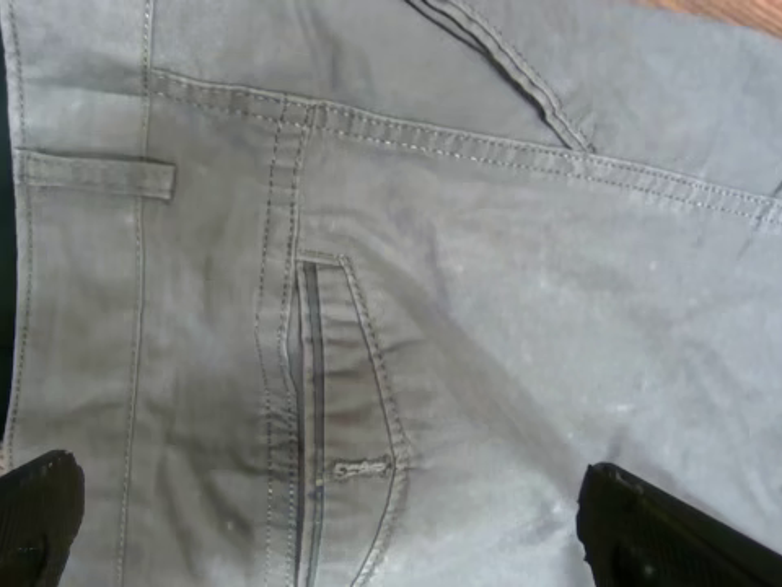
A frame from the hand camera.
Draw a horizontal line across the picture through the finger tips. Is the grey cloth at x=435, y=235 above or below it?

above

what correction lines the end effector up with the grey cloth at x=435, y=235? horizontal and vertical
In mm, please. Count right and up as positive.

[40, 1]

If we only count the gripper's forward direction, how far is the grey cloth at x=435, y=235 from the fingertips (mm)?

128

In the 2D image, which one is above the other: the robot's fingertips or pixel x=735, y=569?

the robot's fingertips

